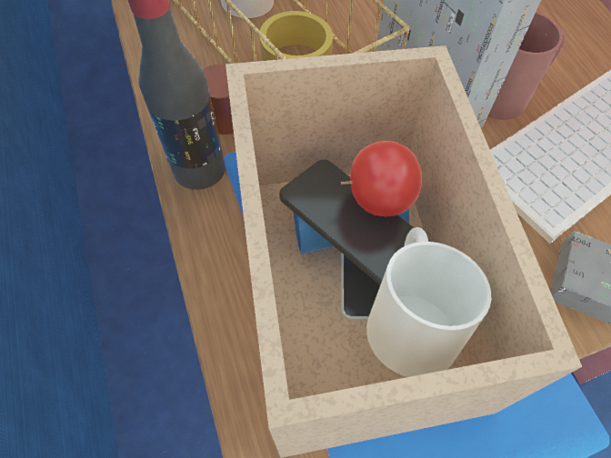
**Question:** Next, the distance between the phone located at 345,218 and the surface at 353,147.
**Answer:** My estimate is 0.105 meters.

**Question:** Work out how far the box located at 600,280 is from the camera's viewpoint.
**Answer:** Roughly 0.490 meters.

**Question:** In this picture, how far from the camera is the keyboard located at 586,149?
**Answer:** 0.594 meters, roughly.

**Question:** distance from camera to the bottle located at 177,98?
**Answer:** Looks like 0.458 meters.

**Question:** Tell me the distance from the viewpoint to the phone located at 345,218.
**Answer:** Close to 0.476 meters.

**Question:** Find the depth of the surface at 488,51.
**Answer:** Depth: 0.495 meters.

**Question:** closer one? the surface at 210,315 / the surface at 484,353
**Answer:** The surface at 484,353 is closer.

